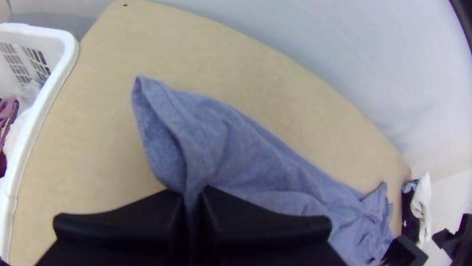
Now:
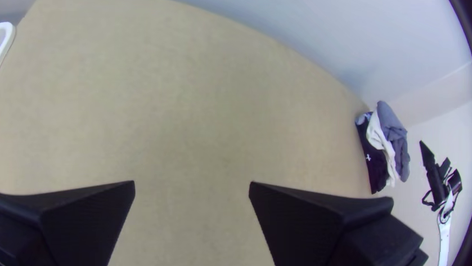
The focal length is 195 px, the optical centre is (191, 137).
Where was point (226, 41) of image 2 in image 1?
[329, 115]
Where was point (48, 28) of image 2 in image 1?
[131, 58]
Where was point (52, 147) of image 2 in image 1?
hidden
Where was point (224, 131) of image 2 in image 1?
hidden
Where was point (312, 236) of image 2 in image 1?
on the gripper
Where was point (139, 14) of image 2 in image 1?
[252, 68]
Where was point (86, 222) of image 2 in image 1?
on the gripper
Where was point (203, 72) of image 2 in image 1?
[313, 156]
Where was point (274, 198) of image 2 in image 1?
on the gripper
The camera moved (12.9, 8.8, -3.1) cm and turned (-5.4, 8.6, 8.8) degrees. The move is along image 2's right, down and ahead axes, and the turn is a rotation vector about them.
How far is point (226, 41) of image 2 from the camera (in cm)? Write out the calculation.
Match in image 1: (329, 115)
Lens distortion: too large to triangulate
Depth ≈ 35.4 cm
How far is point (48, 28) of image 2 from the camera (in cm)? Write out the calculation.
Match in image 1: (131, 58)
Lens distortion: too large to triangulate
Depth ≈ 23.7 cm
